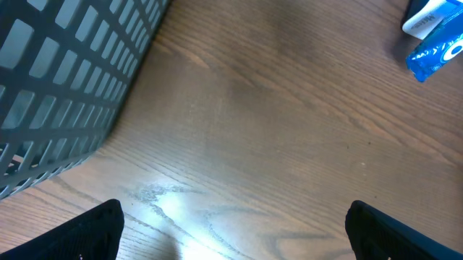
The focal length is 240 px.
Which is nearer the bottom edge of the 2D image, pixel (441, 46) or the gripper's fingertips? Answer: The gripper's fingertips are nearer the bottom of the 2D image than pixel (441, 46).
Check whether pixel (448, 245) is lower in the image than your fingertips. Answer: Yes.
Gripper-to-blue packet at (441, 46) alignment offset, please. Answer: Go 27.5 cm to the right and 3.7 cm up.
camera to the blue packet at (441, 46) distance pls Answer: I'd estimate 30.6 cm.
